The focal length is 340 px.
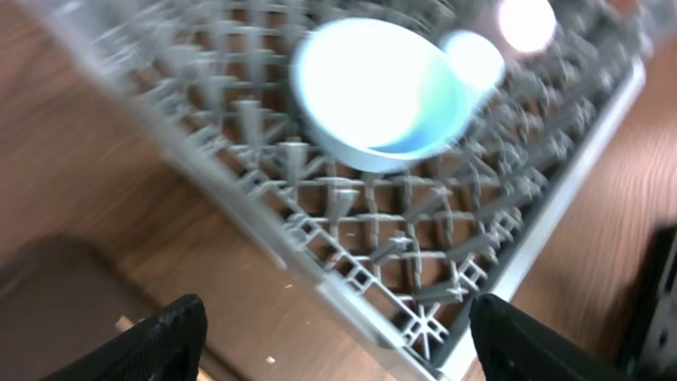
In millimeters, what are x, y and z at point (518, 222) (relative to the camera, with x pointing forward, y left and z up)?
(348, -181, -32)

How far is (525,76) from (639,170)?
0.184 m

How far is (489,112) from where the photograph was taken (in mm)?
392

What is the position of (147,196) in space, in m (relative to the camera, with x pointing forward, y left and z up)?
(0.320, 0.181, -0.005)

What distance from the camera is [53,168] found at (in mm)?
316

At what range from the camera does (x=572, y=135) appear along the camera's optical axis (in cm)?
40.4

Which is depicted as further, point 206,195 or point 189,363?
point 206,195

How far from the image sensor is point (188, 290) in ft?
0.978

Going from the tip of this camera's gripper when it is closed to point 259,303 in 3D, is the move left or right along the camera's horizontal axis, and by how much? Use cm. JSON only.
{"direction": "left", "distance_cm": 7.1}

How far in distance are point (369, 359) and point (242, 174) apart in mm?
206

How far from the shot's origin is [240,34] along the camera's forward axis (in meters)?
0.387

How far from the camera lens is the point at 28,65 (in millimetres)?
346

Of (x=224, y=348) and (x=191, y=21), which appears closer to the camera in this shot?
(x=224, y=348)

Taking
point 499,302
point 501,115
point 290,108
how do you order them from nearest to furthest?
point 499,302 → point 290,108 → point 501,115

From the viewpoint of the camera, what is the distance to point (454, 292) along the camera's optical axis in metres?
0.313

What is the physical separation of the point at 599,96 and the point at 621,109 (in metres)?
0.029

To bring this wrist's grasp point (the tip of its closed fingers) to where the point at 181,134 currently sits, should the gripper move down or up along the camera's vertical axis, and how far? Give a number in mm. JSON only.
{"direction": "up", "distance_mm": 74}

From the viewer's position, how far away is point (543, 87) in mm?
418

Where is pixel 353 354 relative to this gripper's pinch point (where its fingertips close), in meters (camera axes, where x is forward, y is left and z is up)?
(0.205, -0.012, -0.109)

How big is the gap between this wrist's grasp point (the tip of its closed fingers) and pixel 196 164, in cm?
22.1

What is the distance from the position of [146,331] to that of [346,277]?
0.804 ft

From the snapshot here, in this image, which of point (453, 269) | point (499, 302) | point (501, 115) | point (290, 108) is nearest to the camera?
point (499, 302)

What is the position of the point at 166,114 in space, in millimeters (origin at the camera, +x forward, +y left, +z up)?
(336, 172, 75)

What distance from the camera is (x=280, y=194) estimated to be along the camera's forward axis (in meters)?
0.324

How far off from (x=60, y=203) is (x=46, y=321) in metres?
0.100

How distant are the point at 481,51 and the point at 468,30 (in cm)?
9.2

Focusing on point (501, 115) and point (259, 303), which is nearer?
point (259, 303)
